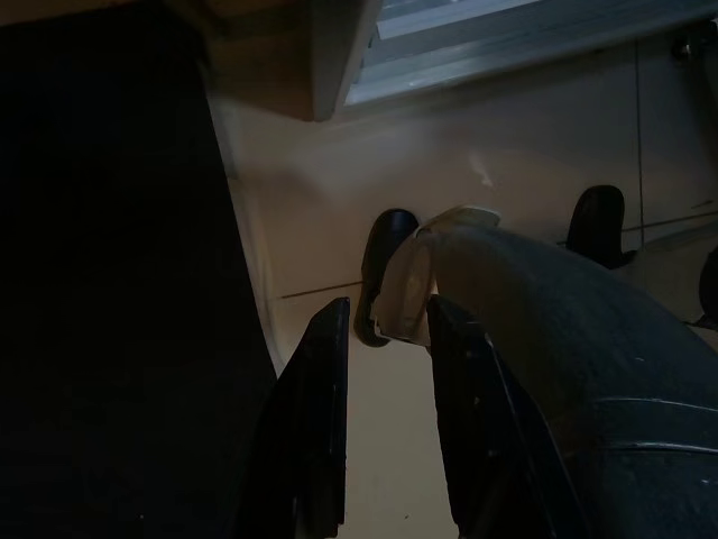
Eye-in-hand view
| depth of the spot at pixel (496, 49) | 0.527 meters |
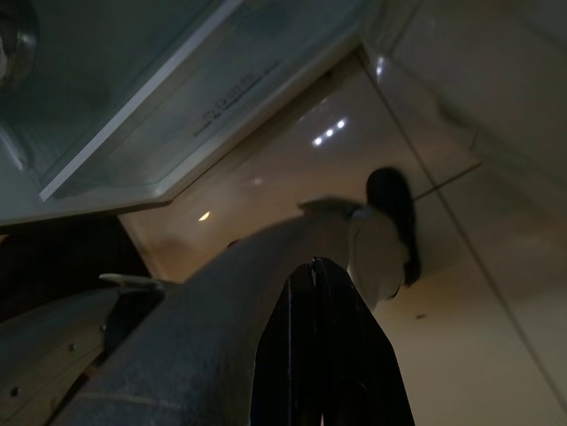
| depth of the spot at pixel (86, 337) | 0.335 meters |
